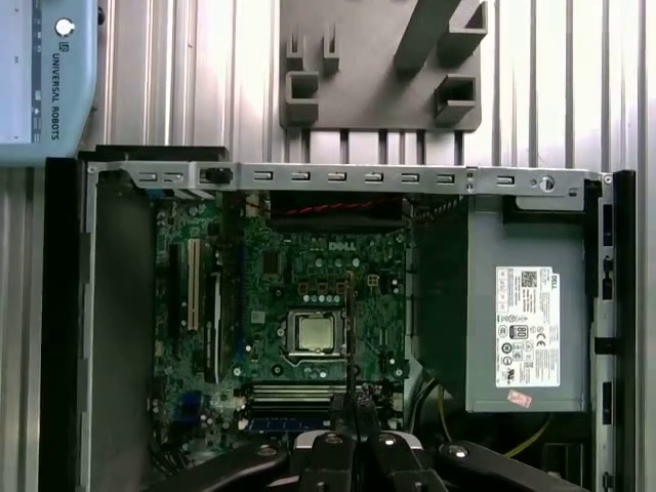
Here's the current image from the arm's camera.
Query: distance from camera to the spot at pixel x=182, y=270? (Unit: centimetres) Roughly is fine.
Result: Looks like 39 centimetres.
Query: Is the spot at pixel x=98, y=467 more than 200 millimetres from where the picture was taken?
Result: yes
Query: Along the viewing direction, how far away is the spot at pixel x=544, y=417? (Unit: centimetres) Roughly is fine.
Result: Approximately 33 centimetres.
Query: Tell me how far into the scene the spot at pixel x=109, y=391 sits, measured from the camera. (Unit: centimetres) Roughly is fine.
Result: It's 28 centimetres away.
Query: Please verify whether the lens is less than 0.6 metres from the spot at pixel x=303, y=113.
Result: yes
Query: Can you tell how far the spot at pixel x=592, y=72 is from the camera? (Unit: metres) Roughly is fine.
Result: Around 0.43 metres.
